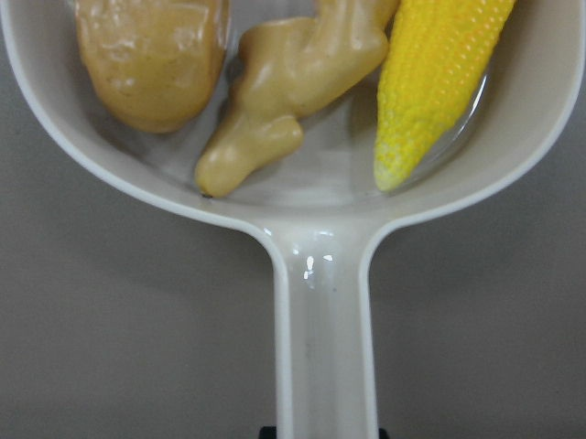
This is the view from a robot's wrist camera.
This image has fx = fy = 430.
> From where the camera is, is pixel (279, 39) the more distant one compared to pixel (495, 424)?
No.
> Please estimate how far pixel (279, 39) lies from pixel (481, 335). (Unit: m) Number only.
0.167
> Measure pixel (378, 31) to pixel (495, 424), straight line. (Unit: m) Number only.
0.192
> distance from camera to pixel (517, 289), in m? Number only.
0.212
